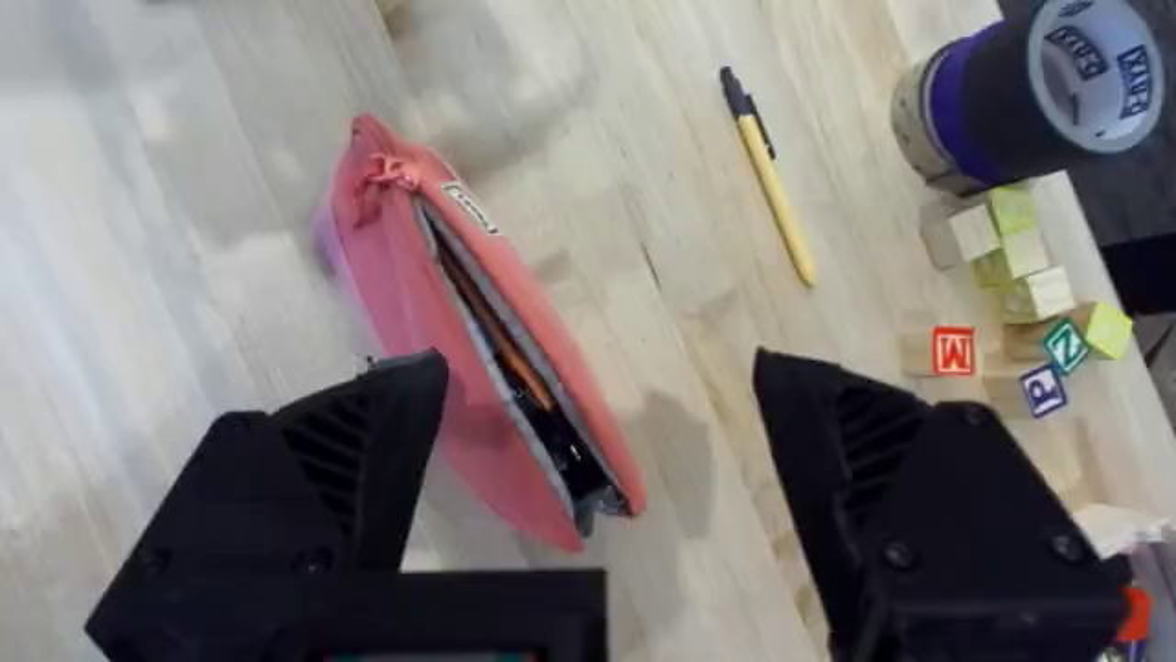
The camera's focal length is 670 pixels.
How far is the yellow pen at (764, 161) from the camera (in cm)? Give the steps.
Physical size ≈ 14.7 cm
Edges: (726, 66), (814, 284)
Apparent size = √((814 − 726)² + (284 − 66)²) = 235 px
Distance from the camera = focal length × physical size ÷ apparent size = 670 × 14.7 ÷ 235 = 41.9 cm
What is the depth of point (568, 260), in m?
0.395
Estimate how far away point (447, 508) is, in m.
0.369
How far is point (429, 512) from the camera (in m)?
0.367
